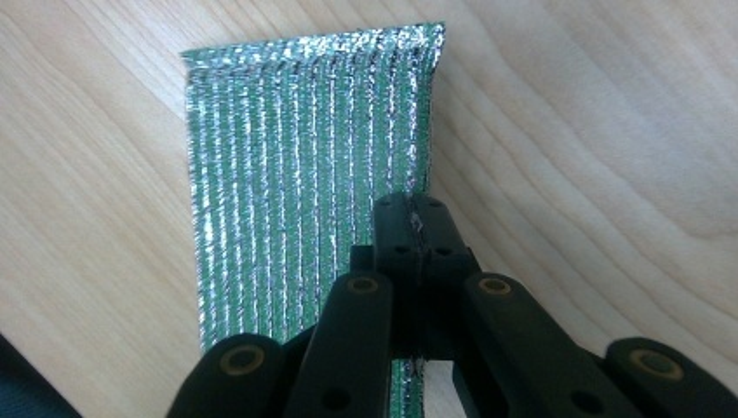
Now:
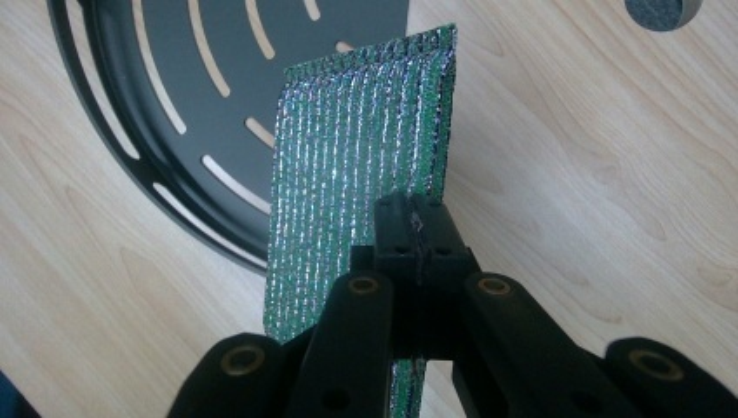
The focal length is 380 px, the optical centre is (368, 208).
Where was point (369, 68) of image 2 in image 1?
moved
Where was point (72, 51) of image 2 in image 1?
out of view
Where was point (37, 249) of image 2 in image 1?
out of view
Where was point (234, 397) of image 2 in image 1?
on the gripper
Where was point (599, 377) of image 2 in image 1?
on the gripper
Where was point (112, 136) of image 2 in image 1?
out of view
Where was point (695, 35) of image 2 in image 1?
out of view
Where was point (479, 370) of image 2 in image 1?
on the gripper
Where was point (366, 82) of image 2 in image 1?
moved
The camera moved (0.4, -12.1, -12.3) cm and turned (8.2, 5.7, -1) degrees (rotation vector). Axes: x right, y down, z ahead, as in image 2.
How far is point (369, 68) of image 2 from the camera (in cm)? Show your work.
Same point in image 1: it moved, so can't triangulate
Depth by eye ≈ 14.1 cm
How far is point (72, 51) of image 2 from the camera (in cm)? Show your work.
Same point in image 1: out of view, so can't triangulate
Depth by eye ≈ 23.2 cm
